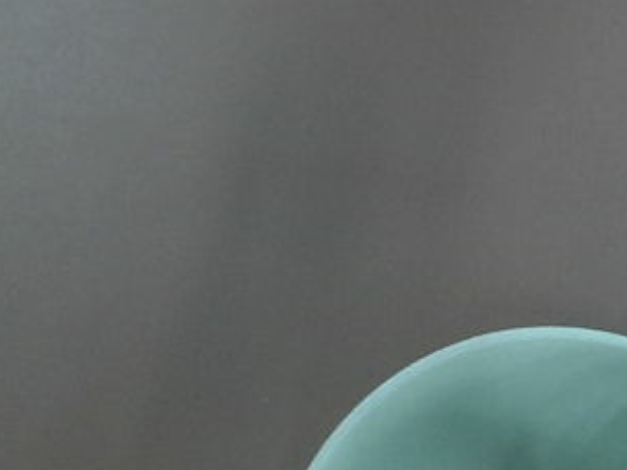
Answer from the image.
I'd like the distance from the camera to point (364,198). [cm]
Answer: 33.6
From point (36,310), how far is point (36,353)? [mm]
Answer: 17
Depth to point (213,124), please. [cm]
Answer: 36.9
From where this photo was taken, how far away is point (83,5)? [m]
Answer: 0.418
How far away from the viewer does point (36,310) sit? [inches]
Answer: 14.0
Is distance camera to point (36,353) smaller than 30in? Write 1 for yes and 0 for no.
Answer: 1
